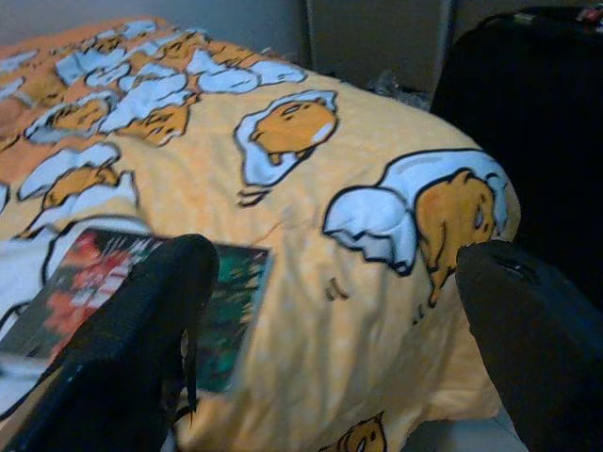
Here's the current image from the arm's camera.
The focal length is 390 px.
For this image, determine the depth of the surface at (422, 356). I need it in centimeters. approx. 49.9 centimetres
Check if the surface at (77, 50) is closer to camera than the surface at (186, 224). no
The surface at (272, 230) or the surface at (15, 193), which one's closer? the surface at (272, 230)
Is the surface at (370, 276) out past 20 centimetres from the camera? yes
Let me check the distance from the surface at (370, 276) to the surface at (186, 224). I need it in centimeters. approx. 20.2 centimetres
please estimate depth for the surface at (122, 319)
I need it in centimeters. approx. 6.3 centimetres
